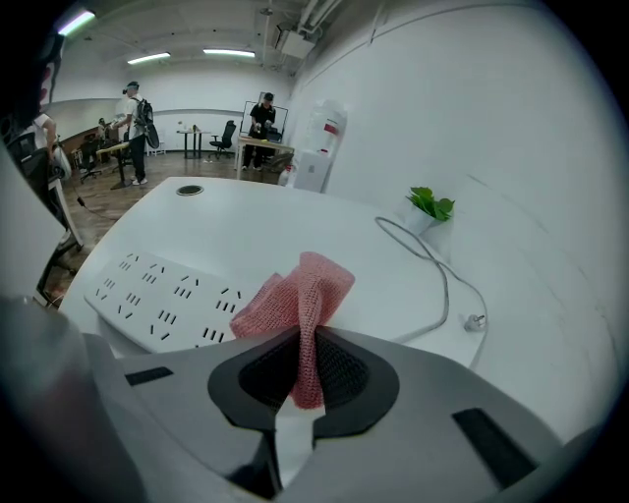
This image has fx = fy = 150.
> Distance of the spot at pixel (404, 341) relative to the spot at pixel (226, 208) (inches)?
Approx. 15 in.
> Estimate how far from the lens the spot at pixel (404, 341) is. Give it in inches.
Approx. 7 in.
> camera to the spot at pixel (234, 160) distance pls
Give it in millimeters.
Approx. 3572 mm.
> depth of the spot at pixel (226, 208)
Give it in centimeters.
Approx. 28 cm.
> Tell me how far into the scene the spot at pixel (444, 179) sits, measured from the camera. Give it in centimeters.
Approx. 45 cm.
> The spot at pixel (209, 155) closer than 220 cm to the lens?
No.
